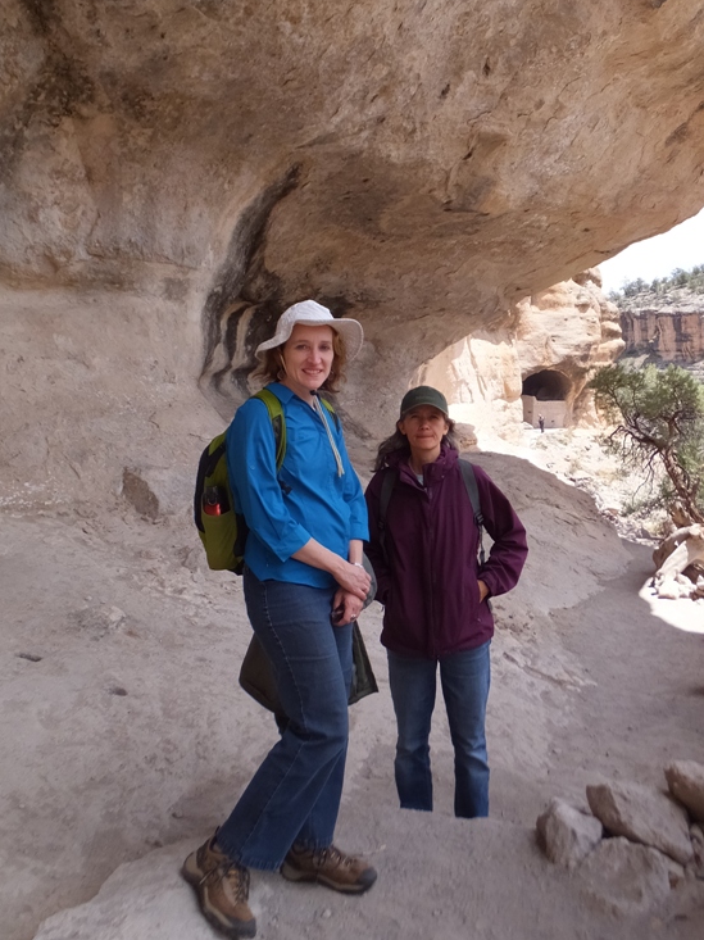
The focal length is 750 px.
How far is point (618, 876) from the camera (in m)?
1.896
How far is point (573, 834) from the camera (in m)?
2.029
